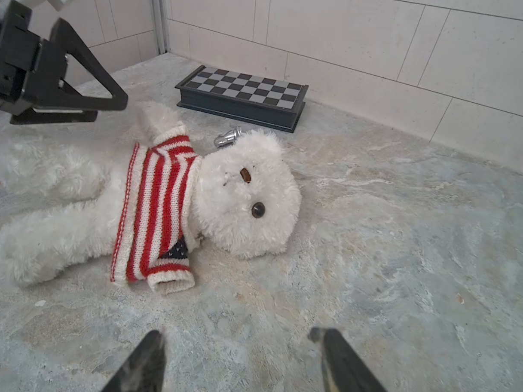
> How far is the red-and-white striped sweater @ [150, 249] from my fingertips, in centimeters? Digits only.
21.6
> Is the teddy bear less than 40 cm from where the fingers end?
Yes
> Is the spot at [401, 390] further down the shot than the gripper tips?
Yes
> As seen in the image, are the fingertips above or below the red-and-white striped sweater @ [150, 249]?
Below
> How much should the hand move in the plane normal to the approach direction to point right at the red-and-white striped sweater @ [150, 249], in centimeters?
8.4 to the left / 10.1 down
